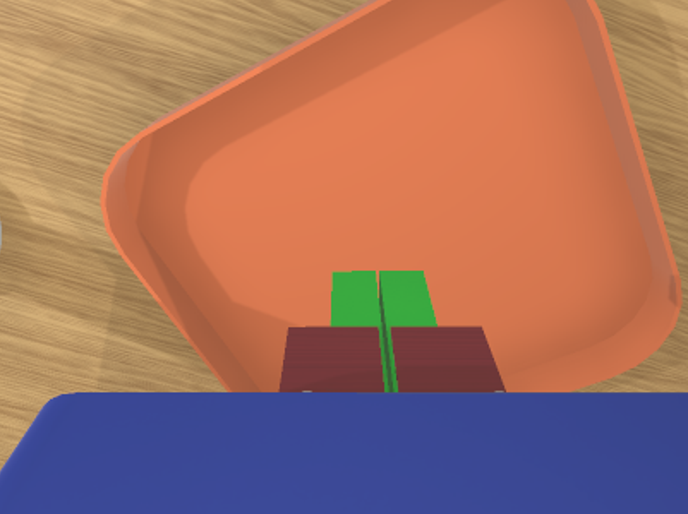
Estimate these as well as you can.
1. Is the robot's tool lined up with the spot at <374, 29>, allowing 3cm of error?
no
2. By how much, and which way, is the tray seen at <412, 172> off to the side of the gripper, in cm?
right by 2.6cm
3. How far do the arm's fingertips sit from the spot at <117, 273>, in cm?
20.4cm
4. If the gripper moves 5.4cm in the direction it points, is it still short of the tray seen at <412, 172>, or not?
yes
5. What is the forward (approach-axis) distance from the jaw tips to the spot at <374, 29>, in cm?
12.0cm
